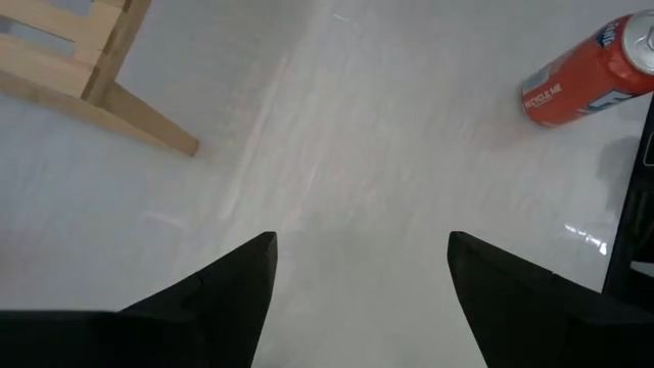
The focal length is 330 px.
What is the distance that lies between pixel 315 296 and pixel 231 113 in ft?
0.692

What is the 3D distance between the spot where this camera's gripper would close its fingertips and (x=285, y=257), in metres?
0.243

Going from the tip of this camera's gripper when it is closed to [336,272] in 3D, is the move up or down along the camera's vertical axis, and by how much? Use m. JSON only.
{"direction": "down", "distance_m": 0.068}

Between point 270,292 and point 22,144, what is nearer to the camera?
point 270,292

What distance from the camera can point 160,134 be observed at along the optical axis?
270 mm

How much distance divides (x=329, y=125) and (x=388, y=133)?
6.5 cm

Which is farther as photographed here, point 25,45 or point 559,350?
point 25,45

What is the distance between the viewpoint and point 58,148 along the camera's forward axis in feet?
1.114

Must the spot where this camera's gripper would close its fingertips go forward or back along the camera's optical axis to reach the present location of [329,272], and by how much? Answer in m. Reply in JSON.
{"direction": "forward", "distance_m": 0.231}

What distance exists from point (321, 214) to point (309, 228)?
0.020m

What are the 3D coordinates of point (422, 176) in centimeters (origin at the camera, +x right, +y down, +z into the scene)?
(9.9, -1.2, 35.6)

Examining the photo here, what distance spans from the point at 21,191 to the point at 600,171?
618 mm

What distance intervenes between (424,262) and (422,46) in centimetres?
23.8

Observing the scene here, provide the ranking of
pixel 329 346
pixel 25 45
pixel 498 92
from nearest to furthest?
pixel 25 45 → pixel 329 346 → pixel 498 92

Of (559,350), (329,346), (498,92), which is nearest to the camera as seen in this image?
(559,350)

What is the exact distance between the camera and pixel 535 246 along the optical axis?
13.94 inches

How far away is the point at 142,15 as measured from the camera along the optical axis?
19.7 cm

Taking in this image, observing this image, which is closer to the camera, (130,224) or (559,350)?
(559,350)

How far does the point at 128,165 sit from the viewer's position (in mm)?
341

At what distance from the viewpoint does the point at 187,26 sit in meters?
0.360

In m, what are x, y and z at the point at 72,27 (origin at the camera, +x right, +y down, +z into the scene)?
(-0.143, -0.089, 0.182)

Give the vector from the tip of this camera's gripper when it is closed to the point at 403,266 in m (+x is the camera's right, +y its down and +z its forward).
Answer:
(0.066, 0.063, 0.236)

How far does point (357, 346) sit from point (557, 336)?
1.003 feet

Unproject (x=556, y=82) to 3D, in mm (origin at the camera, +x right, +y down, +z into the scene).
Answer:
(214, -100, 309)

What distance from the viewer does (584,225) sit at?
359 millimetres

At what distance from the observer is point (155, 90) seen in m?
0.351

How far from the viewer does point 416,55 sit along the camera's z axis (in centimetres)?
36.9
